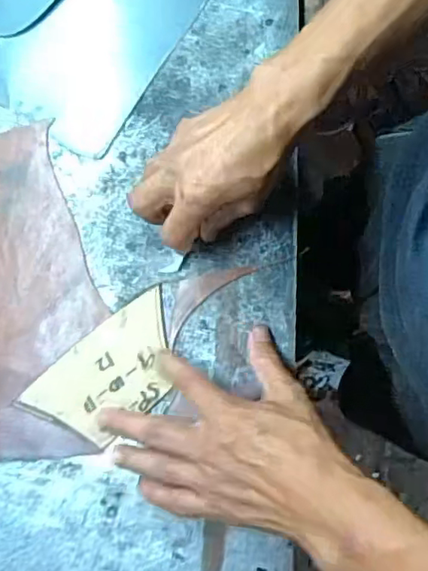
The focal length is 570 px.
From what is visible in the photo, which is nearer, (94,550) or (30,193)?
(94,550)

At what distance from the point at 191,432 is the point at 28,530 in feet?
0.455

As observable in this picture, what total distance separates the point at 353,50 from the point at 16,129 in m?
0.309

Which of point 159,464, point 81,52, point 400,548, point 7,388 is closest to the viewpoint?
point 400,548

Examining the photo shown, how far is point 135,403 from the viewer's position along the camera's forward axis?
0.453m

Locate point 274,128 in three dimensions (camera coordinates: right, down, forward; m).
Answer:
(0.040, -0.105, 0.365)

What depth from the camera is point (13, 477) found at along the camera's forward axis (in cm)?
46.0

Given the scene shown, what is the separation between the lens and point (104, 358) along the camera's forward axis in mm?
463

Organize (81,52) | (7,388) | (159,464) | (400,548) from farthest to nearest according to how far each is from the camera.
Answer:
(81,52)
(7,388)
(159,464)
(400,548)

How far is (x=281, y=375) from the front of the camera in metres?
0.413

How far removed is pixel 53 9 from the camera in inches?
20.78

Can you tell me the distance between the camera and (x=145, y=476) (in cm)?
43.5

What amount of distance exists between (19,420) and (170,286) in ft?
0.475

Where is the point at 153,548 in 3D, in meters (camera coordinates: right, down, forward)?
(-0.039, 0.174, 0.439)

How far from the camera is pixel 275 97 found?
0.361m

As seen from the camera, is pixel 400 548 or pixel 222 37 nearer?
pixel 400 548

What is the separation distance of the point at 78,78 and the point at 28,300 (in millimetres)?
202

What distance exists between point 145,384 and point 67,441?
0.068 meters

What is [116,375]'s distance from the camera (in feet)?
1.506

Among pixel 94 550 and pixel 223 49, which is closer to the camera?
pixel 94 550

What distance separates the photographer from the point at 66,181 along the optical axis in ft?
1.611

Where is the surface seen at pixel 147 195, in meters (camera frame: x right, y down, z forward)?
(-0.048, -0.065, 0.407)

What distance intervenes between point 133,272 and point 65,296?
0.183ft
